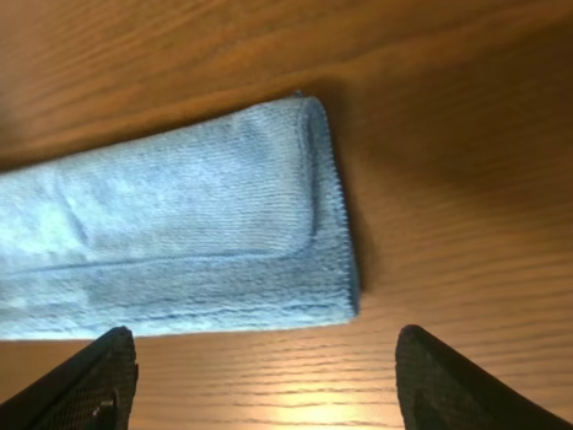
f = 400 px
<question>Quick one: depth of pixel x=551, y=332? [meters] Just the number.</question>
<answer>0.165</answer>
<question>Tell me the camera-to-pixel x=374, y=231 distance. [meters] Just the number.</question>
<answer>0.188</answer>
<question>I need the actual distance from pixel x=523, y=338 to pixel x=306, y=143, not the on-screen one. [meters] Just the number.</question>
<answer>0.120</answer>
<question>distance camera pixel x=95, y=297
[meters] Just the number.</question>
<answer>0.226</answer>
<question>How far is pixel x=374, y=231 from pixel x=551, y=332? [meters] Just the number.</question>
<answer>0.079</answer>
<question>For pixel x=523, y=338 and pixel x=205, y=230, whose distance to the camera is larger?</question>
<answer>pixel x=205, y=230</answer>
